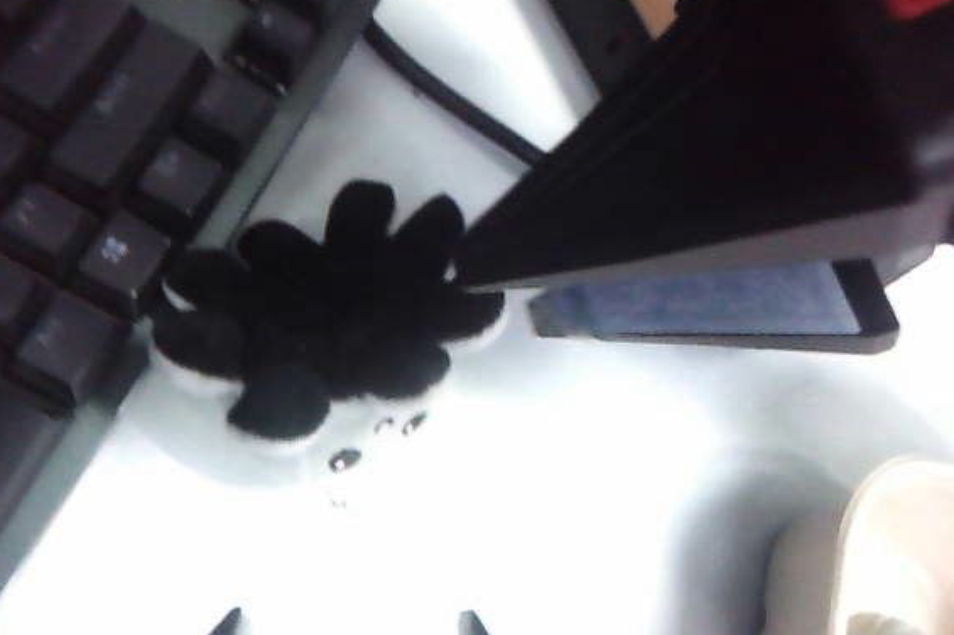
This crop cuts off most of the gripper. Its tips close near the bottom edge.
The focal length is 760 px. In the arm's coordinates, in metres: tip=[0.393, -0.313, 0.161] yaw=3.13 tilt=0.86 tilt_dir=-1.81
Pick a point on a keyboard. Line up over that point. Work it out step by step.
Keyboard: pixel (100, 76)
Where the gripper would land: (274, 593)
Gap right in the image ≈ -0.055 m
Gap up in the image ≈ 0.116 m
Image right, in the arm's axes = (cos(yaw), sin(yaw)) = (cos(3.13), sin(3.13)) = (-1.000, 0.012)
Image up, in the arm's axes = (-sin(yaw), cos(yaw)) = (-0.012, -1.000)
Move = gap right * image right + gap up * image up = -0.055 * (-1.000, 0.012) + 0.116 * (-0.012, -1.000) = (0.054, -0.117) m
Target = tip + move = (0.393, -0.313) + (0.054, -0.117) = (0.447, -0.430) m
Distance to move = sqrt(0.054^2 + (-0.117)^2) = 0.129 m
Lined up before moving (within 0.02 m)? 0.129 >= 0.02, so no
